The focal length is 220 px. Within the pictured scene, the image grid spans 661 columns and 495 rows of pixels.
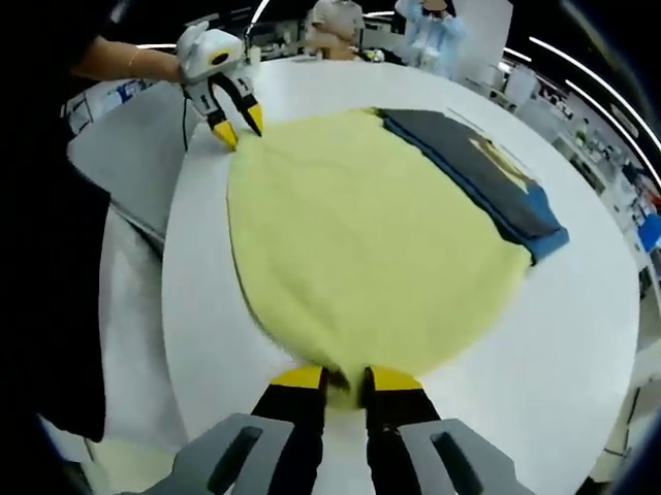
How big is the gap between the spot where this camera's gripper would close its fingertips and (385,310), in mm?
31

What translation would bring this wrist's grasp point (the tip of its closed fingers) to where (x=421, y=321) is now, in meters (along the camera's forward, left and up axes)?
(0.002, -0.039, 0.019)

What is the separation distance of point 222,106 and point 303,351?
56.1 cm

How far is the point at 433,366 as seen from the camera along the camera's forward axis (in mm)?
114

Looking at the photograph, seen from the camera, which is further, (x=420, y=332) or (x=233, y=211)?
(x=233, y=211)

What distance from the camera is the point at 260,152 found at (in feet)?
0.75

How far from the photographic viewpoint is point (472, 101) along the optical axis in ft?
1.71

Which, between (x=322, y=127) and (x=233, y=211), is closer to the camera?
(x=233, y=211)

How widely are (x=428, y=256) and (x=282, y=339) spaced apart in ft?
0.39

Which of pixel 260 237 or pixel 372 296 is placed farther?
pixel 260 237

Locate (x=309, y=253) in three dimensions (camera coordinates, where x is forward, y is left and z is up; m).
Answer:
(0.154, 0.023, 0.008)

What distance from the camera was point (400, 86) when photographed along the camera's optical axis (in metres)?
0.47

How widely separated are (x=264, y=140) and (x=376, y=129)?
155 mm

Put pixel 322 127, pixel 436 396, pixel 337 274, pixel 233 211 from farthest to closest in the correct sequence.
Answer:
pixel 322 127, pixel 233 211, pixel 337 274, pixel 436 396

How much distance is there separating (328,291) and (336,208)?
74mm

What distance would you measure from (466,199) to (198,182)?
30.0 cm

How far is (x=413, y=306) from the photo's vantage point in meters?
0.14

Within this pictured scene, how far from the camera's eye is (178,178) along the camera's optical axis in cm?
21.3

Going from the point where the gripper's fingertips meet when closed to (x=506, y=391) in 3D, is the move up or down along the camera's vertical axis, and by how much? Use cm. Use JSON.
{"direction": "down", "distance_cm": 3.5}

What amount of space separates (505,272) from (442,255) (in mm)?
61

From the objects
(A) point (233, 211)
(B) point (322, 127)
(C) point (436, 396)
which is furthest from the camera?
(B) point (322, 127)

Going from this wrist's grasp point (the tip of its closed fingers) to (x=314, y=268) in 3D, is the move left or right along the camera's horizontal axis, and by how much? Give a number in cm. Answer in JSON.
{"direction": "left", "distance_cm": 3.0}

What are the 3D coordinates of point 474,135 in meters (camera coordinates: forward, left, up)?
(0.295, -0.243, 0.237)

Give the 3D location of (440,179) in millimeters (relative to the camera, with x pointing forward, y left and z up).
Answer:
(210, -108, 93)

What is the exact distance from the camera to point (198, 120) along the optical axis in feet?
1.11

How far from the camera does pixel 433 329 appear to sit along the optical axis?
0.414 ft

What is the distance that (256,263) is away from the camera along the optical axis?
0.15 meters
